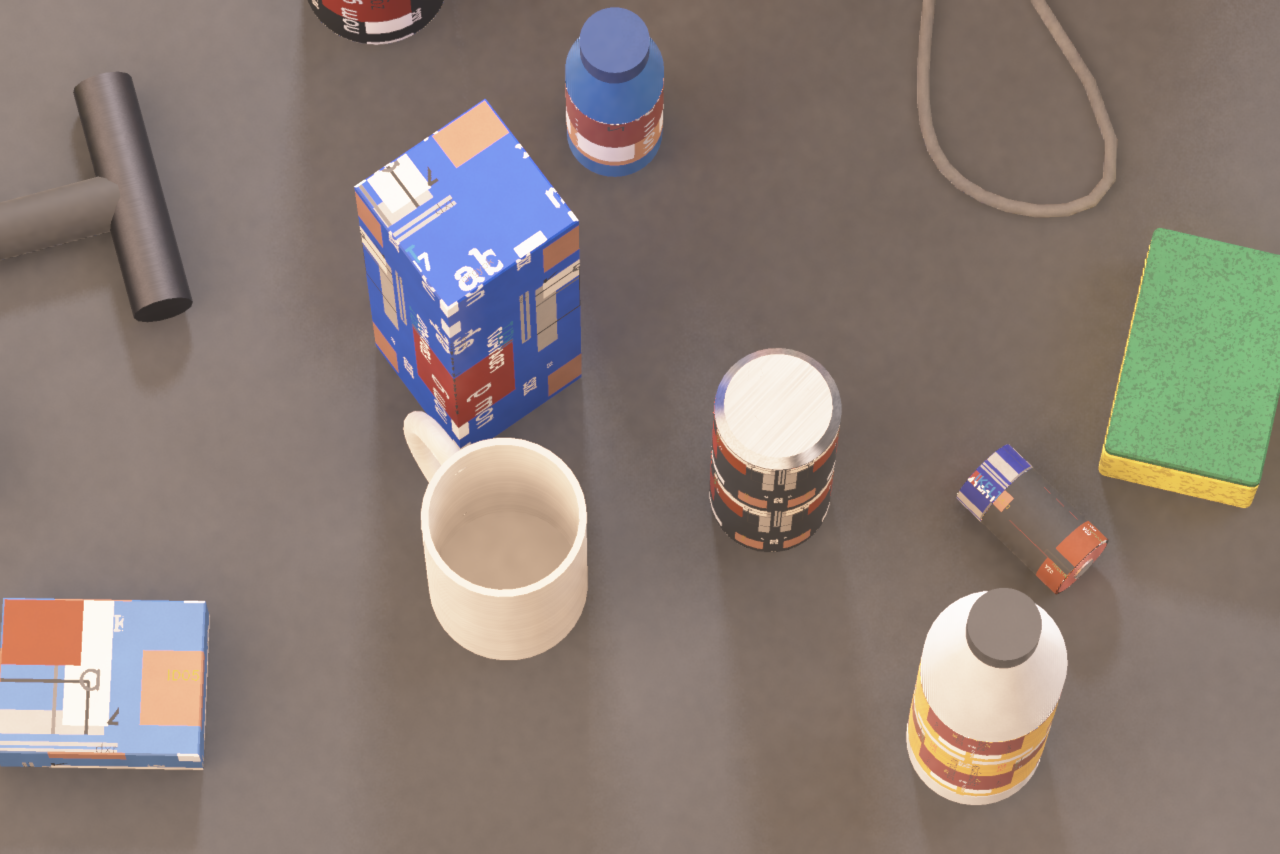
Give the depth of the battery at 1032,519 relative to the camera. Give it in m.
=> 2.36 meters
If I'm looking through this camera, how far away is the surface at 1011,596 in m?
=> 2.18 meters
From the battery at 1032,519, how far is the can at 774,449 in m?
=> 0.15 meters
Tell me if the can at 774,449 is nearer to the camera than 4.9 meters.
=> Yes
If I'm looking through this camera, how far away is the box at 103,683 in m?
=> 2.34 meters
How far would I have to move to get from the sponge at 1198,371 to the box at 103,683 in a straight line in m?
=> 0.49 meters
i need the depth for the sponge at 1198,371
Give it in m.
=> 2.37 meters
